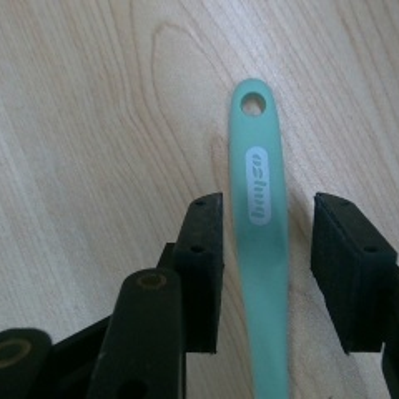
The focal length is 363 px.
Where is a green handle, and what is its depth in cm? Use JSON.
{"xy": [259, 241], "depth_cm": 11.9}
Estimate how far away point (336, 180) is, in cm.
12.2
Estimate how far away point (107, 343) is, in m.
0.053
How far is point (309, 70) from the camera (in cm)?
12.1
